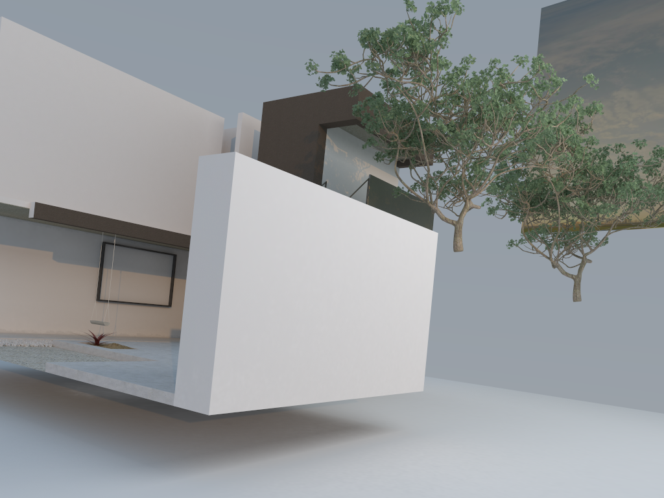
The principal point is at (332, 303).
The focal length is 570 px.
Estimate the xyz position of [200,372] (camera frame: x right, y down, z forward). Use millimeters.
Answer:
(-1186, 627, 5169)

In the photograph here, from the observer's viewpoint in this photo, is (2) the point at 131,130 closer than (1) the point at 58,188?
No

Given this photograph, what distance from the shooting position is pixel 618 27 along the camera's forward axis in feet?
66.3

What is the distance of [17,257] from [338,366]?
7.68 meters

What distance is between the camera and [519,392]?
15.8 meters

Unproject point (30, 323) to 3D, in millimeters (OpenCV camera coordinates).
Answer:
(-5947, 409, 11280)

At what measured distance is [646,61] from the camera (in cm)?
1939

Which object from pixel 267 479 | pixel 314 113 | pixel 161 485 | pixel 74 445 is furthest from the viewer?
pixel 314 113

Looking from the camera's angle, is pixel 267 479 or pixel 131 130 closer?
pixel 267 479

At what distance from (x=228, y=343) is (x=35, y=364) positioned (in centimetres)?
354

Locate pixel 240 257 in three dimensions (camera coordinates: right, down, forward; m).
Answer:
(-0.84, -0.42, 5.26)

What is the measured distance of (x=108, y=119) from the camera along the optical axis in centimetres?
1235

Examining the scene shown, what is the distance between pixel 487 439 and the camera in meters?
8.55

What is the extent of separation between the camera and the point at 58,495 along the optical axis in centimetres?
453

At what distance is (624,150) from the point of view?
64.6ft

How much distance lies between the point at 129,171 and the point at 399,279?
796 cm

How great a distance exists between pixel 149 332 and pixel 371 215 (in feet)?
27.3

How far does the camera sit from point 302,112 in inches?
506

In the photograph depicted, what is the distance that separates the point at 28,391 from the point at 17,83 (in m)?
5.97

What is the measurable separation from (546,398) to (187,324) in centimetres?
1216

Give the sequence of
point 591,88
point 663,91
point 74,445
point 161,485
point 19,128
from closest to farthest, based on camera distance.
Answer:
point 161,485 < point 74,445 < point 19,128 < point 663,91 < point 591,88

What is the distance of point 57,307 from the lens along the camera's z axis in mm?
11707

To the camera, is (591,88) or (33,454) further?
(591,88)
